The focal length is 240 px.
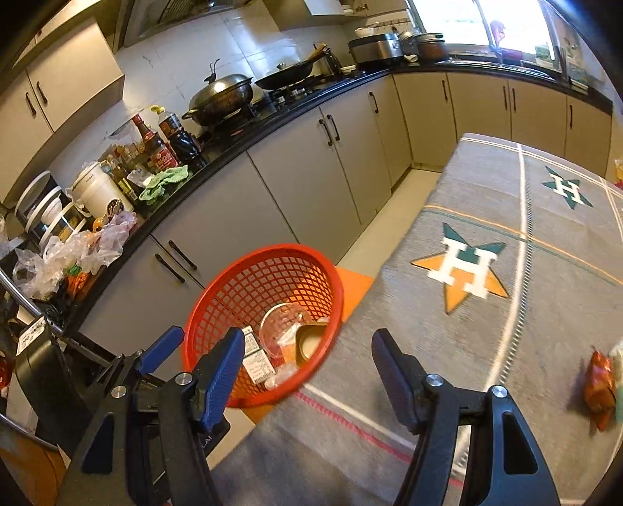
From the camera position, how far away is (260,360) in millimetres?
307

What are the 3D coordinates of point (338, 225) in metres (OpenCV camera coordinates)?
(0.149, -0.208, 1.138)

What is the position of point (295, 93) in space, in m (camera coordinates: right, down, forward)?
(-0.053, -0.778, 0.854)

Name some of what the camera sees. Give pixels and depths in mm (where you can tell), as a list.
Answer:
- bench (447, 350): 158 mm
- orange crinkled snack wrapper (600, 385)

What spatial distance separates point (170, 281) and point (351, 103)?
1.070 m

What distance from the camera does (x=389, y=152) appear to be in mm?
1266

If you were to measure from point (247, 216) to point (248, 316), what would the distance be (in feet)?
1.628

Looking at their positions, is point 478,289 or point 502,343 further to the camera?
point 478,289

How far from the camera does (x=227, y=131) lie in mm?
839

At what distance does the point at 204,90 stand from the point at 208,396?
1.045 m

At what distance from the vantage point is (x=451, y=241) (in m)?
0.218

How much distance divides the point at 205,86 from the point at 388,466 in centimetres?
145.3

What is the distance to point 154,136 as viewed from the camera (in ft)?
1.964

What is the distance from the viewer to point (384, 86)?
103.0 centimetres

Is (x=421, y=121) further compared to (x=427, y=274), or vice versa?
(x=421, y=121)

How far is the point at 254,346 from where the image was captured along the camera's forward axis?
1.014ft

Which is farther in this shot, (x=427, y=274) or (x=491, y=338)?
(x=427, y=274)

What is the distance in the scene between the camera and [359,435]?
141 mm
